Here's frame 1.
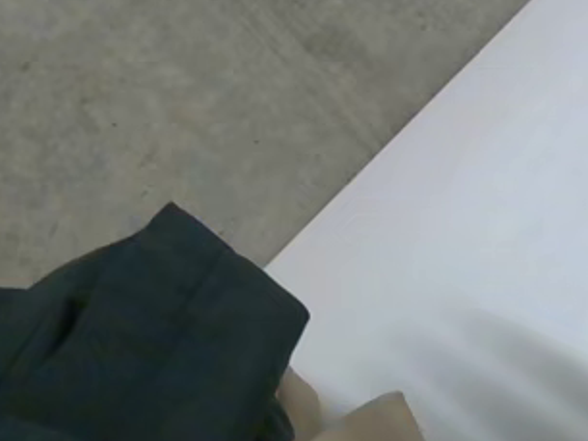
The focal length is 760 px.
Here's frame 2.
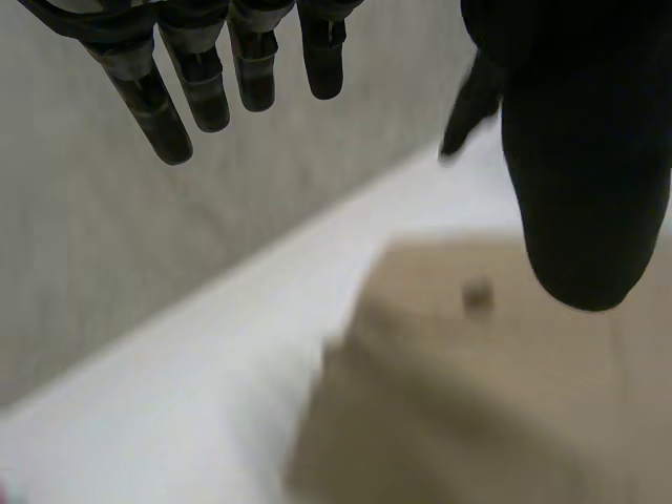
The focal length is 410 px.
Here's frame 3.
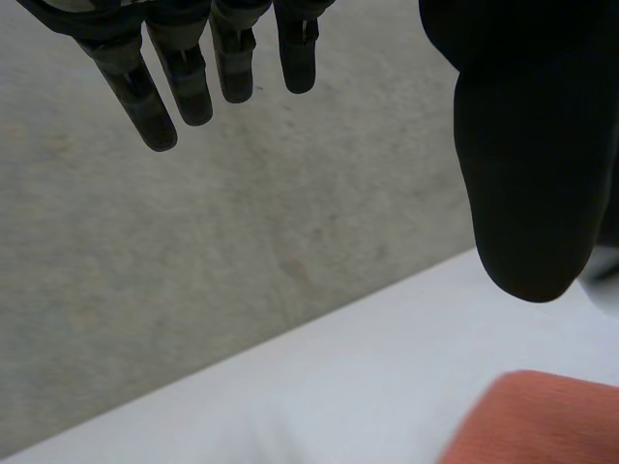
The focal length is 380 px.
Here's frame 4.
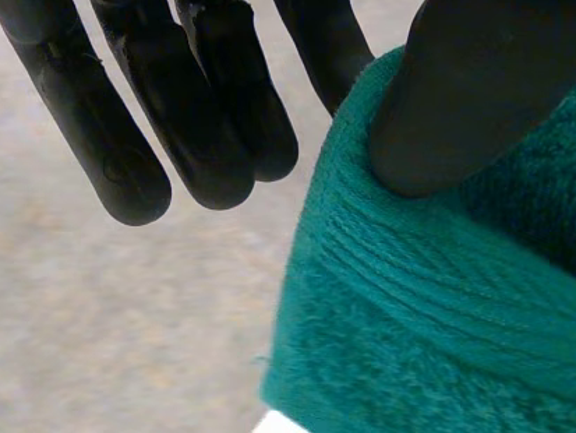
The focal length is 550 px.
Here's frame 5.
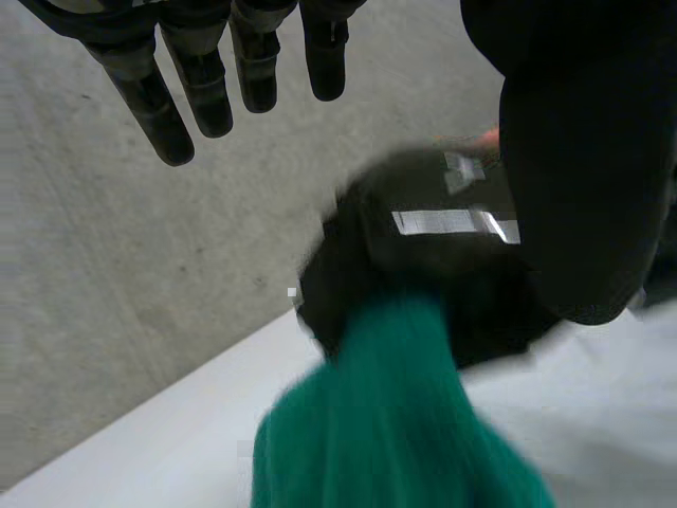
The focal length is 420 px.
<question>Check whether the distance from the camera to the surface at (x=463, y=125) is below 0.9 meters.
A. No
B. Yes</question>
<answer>A.</answer>
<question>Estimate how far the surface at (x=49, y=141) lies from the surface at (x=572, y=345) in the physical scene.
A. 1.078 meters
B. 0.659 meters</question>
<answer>B.</answer>
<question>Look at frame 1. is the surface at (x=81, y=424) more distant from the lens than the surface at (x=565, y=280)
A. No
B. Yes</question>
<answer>A.</answer>
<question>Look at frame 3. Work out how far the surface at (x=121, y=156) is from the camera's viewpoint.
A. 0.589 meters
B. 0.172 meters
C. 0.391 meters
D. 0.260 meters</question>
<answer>A.</answer>
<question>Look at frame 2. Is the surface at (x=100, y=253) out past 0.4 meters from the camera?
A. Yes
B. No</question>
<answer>A.</answer>
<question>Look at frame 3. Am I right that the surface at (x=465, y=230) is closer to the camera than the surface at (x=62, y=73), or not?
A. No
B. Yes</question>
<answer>A.</answer>
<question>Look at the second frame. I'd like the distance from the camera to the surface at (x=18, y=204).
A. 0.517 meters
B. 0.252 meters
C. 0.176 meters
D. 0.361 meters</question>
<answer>A.</answer>
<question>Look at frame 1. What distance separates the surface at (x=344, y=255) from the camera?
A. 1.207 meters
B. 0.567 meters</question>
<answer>B.</answer>
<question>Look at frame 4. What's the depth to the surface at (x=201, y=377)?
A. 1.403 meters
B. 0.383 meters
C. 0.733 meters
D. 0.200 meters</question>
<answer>C.</answer>
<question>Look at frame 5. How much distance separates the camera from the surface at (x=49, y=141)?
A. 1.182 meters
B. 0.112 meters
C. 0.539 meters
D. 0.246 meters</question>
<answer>C.</answer>
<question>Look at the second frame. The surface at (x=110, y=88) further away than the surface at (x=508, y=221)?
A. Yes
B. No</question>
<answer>A.</answer>
